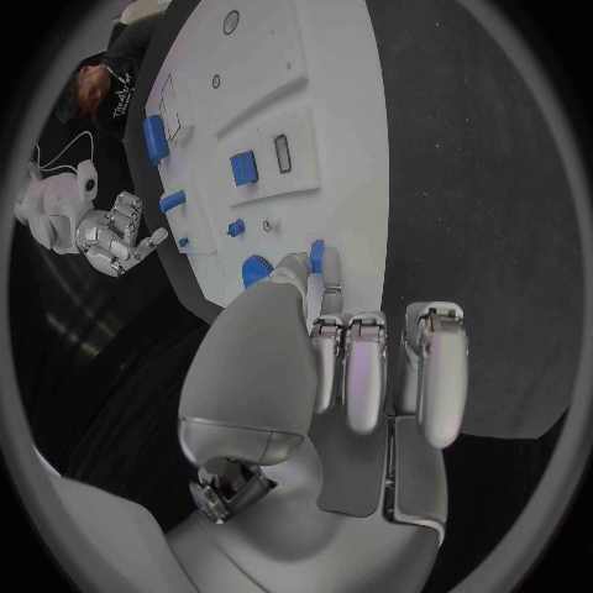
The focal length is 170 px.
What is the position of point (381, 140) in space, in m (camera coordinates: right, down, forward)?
(0.053, -0.082, 0.082)

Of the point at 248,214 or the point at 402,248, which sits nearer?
the point at 402,248

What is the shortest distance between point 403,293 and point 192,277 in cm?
44.6

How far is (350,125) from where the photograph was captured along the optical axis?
0.086 m

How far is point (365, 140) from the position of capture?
87 millimetres

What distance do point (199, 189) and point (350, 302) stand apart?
229 mm

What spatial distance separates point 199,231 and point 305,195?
18.3cm

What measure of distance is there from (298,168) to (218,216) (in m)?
0.140

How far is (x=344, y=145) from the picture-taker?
0.313 ft

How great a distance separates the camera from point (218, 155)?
140 millimetres

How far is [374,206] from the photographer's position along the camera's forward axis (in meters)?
0.108

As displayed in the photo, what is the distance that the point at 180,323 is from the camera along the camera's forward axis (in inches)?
46.68

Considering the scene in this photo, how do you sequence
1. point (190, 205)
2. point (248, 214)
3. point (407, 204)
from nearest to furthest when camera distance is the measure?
1. point (407, 204)
2. point (248, 214)
3. point (190, 205)

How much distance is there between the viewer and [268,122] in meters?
0.102

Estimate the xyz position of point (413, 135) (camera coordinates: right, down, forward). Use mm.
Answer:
(73, -84, 73)

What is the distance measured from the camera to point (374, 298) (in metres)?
0.146

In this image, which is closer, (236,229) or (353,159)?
(353,159)

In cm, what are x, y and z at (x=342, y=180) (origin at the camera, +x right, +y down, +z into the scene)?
(3.2, -6.9, 11.0)

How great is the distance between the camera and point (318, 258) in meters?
0.134

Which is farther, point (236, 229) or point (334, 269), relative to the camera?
point (236, 229)

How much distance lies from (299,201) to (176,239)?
0.294 meters

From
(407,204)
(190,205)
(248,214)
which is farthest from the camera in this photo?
(190,205)
